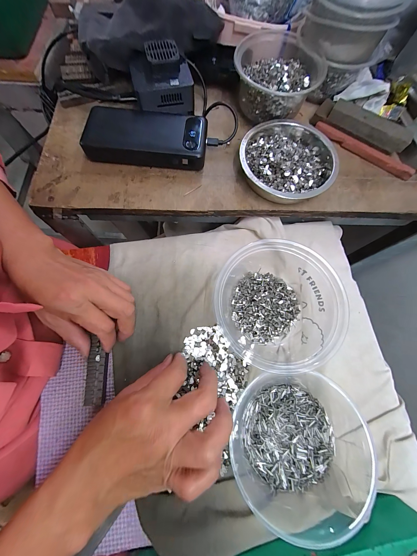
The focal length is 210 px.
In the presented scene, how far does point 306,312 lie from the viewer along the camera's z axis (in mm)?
271

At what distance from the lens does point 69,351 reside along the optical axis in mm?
235

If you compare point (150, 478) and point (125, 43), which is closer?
point (150, 478)

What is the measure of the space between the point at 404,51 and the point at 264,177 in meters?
0.280

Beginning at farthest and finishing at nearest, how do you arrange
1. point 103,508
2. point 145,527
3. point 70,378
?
point 70,378 > point 145,527 > point 103,508

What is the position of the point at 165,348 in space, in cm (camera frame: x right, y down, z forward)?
(-5.0, 8.1, 23.9)

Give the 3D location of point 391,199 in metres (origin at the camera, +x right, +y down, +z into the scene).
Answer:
(0.249, -0.106, 0.283)

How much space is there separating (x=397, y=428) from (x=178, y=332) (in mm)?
269

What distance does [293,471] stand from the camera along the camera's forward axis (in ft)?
0.646

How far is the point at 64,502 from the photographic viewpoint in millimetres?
144

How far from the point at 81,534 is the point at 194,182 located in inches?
13.40

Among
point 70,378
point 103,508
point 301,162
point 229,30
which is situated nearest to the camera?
point 103,508

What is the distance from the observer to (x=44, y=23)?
0.438m

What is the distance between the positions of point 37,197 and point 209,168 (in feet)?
0.735

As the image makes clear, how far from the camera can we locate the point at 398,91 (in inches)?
10.78

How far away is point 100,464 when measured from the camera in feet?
0.481

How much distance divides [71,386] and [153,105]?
36.4 centimetres

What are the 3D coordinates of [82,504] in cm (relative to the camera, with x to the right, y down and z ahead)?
(-8.7, 15.6, 14.4)

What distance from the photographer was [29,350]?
0.196 m

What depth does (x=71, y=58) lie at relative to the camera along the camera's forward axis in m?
0.323

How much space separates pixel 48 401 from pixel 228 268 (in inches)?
9.64

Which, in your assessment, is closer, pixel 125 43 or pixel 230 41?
pixel 125 43

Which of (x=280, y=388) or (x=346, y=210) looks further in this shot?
(x=346, y=210)
